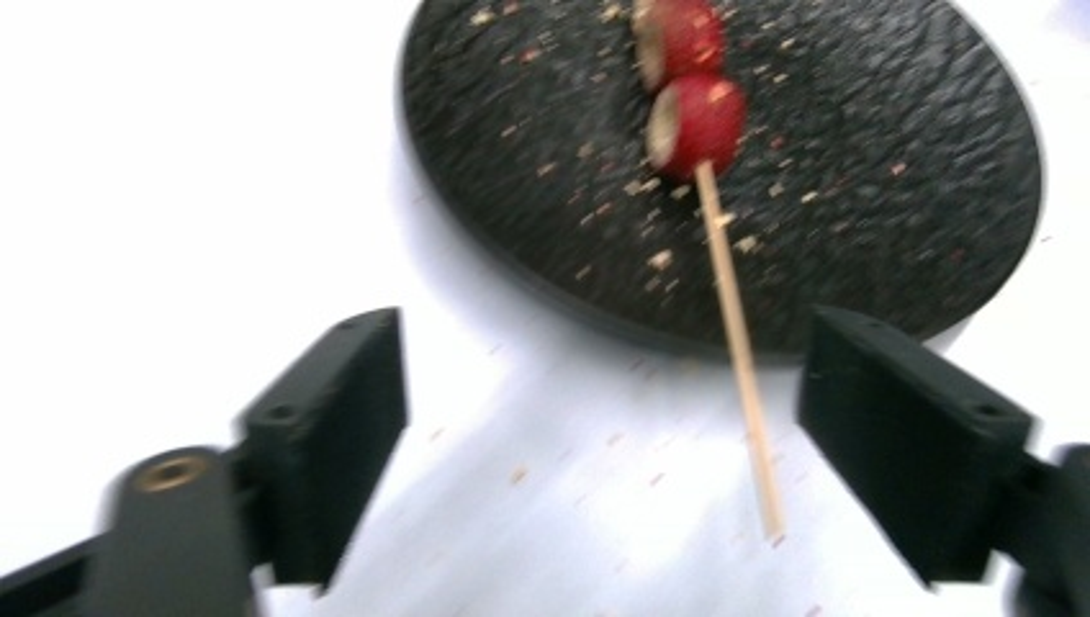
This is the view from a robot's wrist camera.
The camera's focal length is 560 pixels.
Scanning the photo from its left edge to its right, does the centre come before or after the round black textured plate at (880, 186)? before
To drag the round black textured plate at (880, 186) toward the middle of the image, which side of it do you hold, right or left? left
